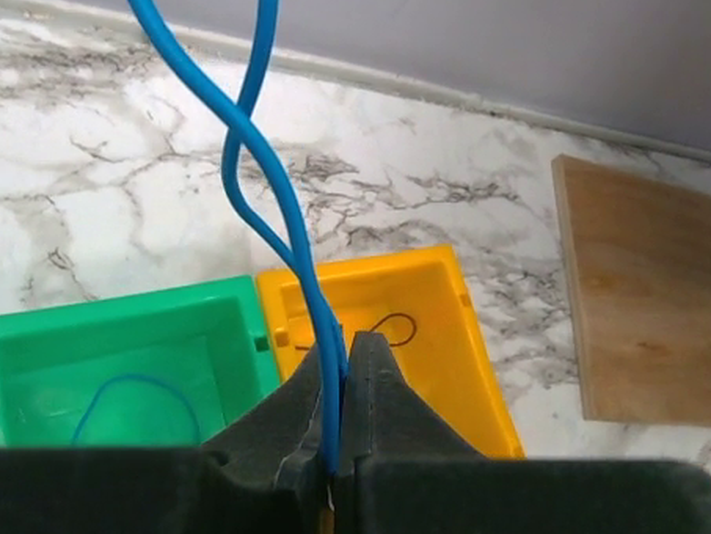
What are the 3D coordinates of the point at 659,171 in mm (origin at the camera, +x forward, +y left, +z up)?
(587, -298, 93)

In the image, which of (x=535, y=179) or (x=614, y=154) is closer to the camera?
(x=535, y=179)

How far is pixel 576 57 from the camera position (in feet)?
1.61

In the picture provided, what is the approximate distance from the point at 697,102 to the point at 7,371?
0.59 meters

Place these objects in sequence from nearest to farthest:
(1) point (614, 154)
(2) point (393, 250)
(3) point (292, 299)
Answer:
(3) point (292, 299) → (2) point (393, 250) → (1) point (614, 154)

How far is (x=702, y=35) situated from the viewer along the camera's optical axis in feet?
1.55

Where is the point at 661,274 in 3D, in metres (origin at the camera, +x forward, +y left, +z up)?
(0.517, -0.264, -0.006)

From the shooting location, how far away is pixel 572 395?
1.482ft

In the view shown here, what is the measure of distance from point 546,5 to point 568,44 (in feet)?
0.18

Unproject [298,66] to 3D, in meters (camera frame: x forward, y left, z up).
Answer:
(0.459, 0.042, 0.149)

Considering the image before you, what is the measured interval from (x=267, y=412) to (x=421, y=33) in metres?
0.42

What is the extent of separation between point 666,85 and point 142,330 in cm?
48.5

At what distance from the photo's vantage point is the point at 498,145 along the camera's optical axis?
510mm

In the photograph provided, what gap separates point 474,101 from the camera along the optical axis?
1.712 feet

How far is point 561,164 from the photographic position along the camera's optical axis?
517 millimetres

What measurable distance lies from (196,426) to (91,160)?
168 millimetres

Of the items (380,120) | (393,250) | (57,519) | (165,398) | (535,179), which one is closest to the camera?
(57,519)

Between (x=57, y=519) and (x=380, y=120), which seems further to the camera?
(x=380, y=120)

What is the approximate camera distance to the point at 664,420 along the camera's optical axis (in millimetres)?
466

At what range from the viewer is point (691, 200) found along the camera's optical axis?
56.9 cm

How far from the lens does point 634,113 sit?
57.1 centimetres

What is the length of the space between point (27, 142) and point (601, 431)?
0.43m
